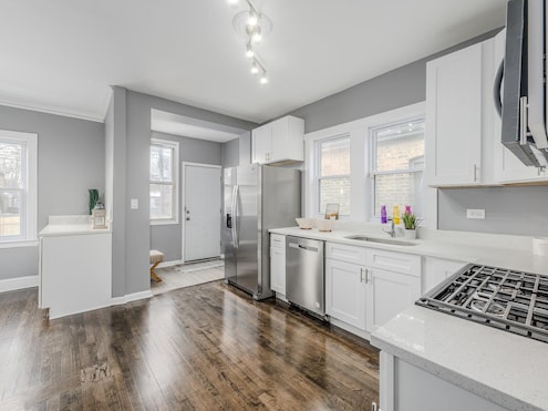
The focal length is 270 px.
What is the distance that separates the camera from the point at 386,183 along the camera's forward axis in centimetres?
301

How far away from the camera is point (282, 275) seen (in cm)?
329

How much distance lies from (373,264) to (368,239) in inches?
24.5

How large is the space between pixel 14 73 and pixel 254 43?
109 inches

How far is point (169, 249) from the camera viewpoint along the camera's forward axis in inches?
208

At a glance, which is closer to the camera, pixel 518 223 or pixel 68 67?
pixel 518 223

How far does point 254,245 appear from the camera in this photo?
3.64 m

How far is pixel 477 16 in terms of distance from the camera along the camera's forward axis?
1948 mm

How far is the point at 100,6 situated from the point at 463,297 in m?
2.86

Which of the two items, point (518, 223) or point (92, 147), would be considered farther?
point (92, 147)

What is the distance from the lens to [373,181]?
3.13 meters

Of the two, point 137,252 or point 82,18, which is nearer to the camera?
point 82,18

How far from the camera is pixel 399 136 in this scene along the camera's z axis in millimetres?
2872

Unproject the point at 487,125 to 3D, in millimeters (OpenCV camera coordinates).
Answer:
(1550, -578, 1857)

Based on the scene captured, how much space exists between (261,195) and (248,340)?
67.8 inches

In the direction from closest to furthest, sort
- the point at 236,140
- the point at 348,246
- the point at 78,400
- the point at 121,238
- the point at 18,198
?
1. the point at 78,400
2. the point at 348,246
3. the point at 121,238
4. the point at 18,198
5. the point at 236,140

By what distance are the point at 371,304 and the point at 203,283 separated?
2739 millimetres

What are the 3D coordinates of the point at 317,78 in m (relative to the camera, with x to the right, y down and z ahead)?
(0.51, -1.48, 3.03)

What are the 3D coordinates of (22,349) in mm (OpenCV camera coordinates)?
(-2144, 1229, 2375)

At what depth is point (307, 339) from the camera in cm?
245

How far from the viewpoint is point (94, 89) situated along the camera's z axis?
11.1ft

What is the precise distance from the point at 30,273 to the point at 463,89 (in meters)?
5.69

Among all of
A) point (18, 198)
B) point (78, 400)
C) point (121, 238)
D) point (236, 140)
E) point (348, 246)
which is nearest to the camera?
point (78, 400)
